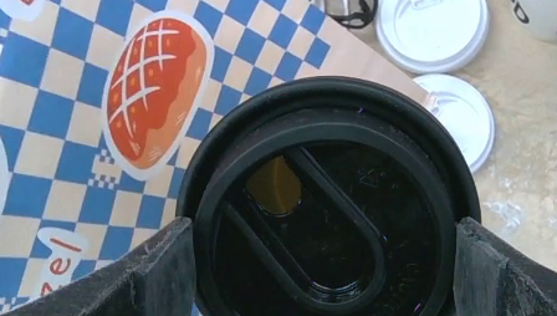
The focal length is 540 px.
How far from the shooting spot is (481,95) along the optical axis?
0.411m

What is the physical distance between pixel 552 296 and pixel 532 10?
367mm

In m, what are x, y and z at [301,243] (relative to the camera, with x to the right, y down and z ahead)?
(0.007, 0.026, 0.163)

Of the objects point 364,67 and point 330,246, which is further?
point 364,67

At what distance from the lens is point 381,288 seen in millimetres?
156

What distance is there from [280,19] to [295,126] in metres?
0.089

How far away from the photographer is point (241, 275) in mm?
161

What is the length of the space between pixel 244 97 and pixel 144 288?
128 millimetres

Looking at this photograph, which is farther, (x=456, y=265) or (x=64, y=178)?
(x=64, y=178)

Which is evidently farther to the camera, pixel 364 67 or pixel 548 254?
pixel 548 254

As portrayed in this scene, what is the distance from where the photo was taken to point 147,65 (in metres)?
0.183

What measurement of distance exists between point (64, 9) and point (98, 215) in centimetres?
6.4

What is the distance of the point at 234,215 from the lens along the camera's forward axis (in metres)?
0.152

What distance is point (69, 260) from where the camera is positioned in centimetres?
17.5

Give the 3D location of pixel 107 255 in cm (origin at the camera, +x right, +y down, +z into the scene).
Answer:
(-5.6, 3.3, 18.5)

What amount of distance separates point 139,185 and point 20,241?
42mm

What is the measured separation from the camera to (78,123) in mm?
169

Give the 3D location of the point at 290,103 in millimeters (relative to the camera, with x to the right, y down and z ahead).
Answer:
(4, -15, 154)

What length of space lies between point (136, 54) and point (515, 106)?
344 millimetres

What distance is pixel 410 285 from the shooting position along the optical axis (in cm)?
15.6

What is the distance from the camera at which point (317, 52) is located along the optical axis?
0.240 metres

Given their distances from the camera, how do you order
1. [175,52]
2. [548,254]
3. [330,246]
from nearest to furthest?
1. [330,246]
2. [175,52]
3. [548,254]

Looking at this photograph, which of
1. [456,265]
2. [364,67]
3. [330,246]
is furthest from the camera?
[364,67]
